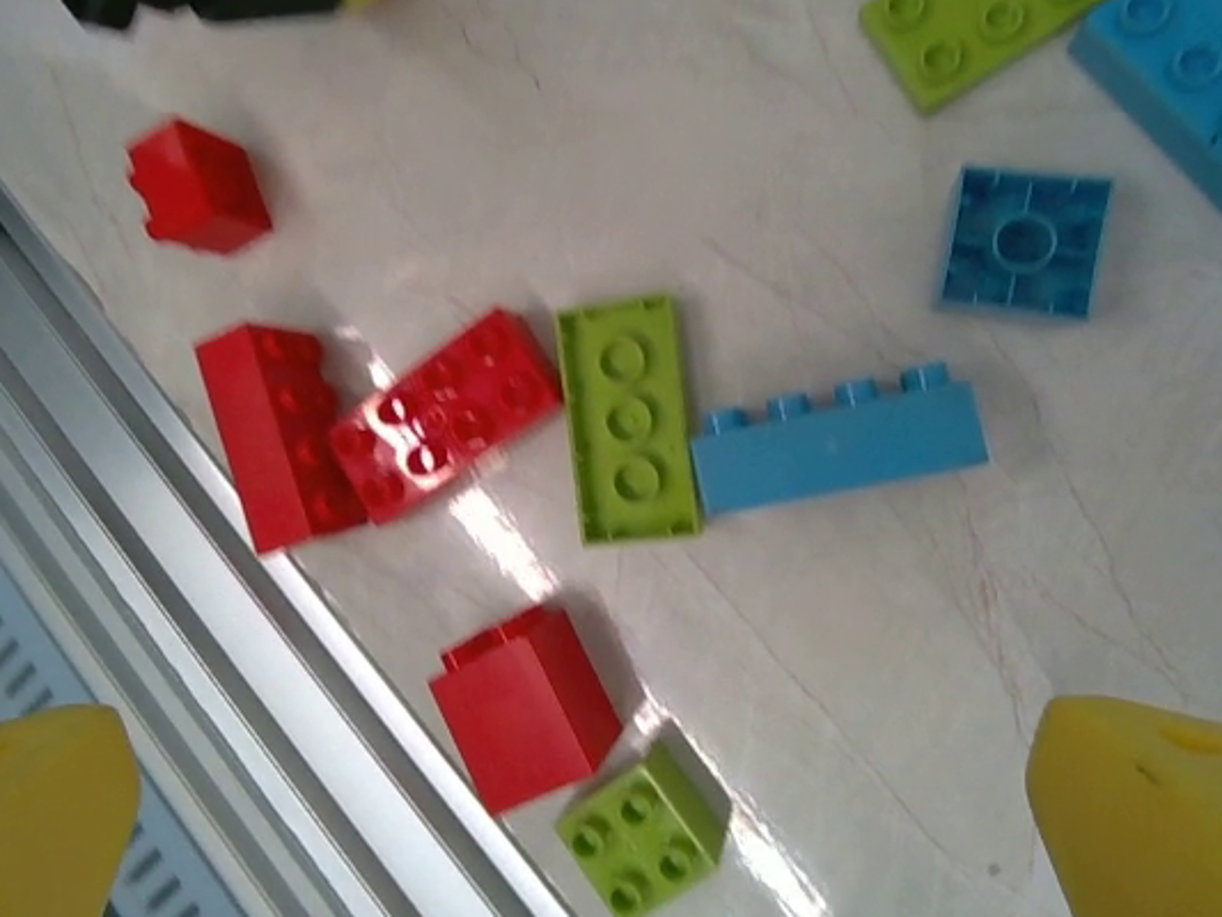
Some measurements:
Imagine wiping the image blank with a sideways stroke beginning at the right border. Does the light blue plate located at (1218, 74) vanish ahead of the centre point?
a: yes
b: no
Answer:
a
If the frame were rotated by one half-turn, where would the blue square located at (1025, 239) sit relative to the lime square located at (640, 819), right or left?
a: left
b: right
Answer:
a
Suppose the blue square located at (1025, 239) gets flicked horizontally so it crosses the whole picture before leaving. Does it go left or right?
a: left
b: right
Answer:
a
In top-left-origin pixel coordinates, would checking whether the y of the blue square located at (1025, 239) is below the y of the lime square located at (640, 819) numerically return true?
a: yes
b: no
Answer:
a
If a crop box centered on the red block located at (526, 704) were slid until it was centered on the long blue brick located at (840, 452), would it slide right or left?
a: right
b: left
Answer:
a
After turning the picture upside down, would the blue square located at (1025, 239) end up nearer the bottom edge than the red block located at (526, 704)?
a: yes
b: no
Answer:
a
